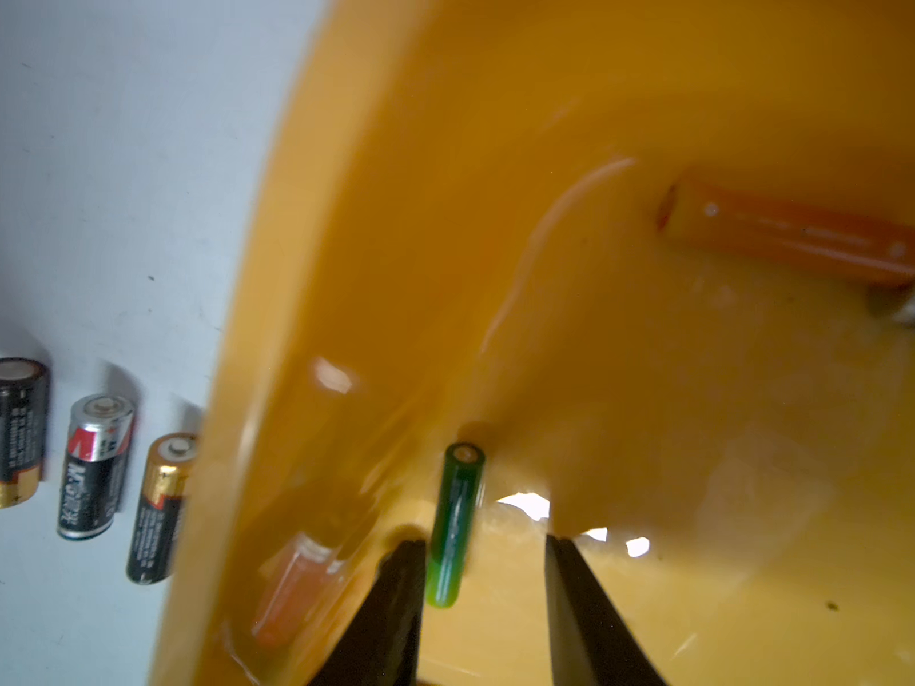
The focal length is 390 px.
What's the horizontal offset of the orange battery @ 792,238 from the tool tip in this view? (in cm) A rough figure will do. Best guess: 6 cm to the right.
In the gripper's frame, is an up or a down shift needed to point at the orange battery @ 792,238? Move up.
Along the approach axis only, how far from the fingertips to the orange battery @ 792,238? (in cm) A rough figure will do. 1 cm forward.
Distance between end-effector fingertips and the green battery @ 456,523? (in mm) About 10 mm straight-line.
